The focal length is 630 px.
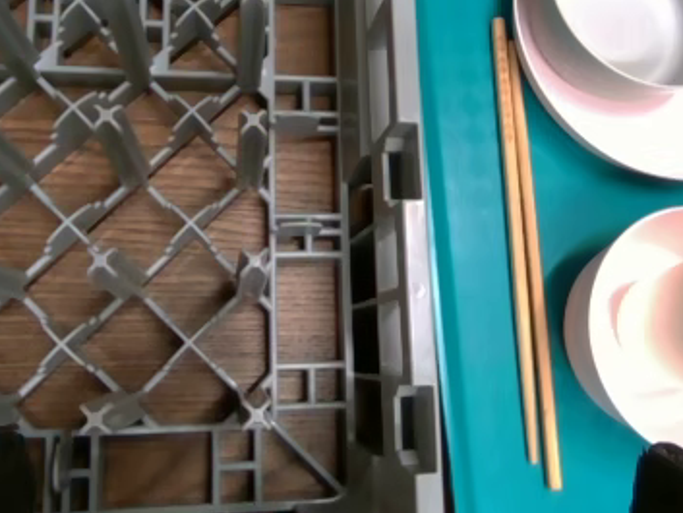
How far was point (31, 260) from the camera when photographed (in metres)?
0.292

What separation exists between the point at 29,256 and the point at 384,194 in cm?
17.1

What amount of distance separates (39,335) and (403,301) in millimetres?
172

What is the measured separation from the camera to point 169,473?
0.284 m

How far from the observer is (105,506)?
0.277 m

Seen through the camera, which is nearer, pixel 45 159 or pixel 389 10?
pixel 389 10

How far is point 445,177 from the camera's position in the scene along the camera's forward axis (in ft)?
1.100

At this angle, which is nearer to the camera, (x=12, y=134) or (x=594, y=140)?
(x=12, y=134)

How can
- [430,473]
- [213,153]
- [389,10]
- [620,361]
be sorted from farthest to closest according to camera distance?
1. [213,153]
2. [620,361]
3. [389,10]
4. [430,473]

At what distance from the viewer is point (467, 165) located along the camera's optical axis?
1.111ft

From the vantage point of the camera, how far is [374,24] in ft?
0.849

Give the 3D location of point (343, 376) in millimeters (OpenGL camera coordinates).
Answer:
(1, -56, -296)

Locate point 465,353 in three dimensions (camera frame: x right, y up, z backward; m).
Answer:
(0.063, -0.049, -0.323)

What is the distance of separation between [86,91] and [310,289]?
0.147m

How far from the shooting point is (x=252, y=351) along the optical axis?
29.9 cm

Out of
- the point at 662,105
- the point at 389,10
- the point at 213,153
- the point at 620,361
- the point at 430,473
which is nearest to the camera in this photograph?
the point at 430,473

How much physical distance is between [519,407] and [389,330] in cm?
12.1

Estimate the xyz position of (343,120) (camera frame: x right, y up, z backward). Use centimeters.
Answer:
(0.1, 6.6, -30.8)

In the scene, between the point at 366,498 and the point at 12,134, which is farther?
the point at 12,134

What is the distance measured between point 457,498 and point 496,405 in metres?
0.051

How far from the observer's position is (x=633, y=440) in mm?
333

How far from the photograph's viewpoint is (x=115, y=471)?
28.0 cm

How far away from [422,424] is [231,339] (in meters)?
0.113
